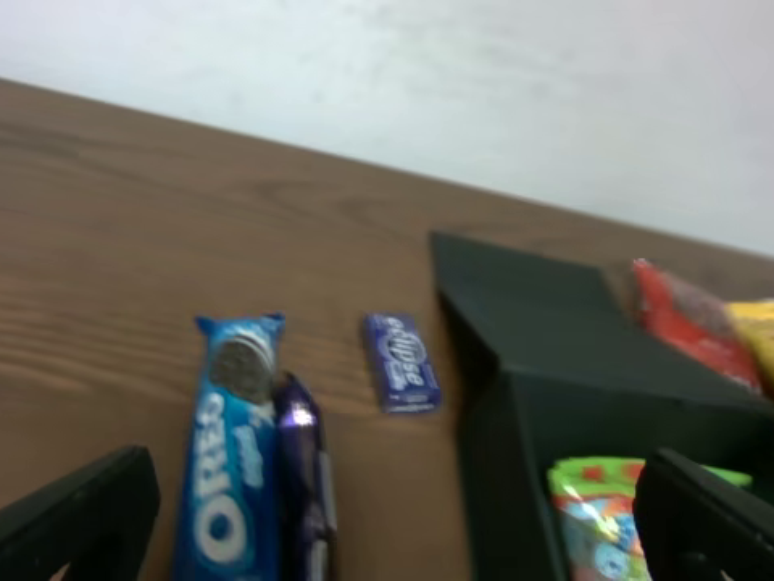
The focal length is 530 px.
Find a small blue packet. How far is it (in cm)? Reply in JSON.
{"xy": [400, 365], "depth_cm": 35.8}
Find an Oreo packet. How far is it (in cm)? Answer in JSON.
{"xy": [224, 551], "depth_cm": 23.2}
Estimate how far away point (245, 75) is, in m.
0.548
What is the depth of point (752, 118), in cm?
61.2
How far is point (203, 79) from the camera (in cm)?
54.8
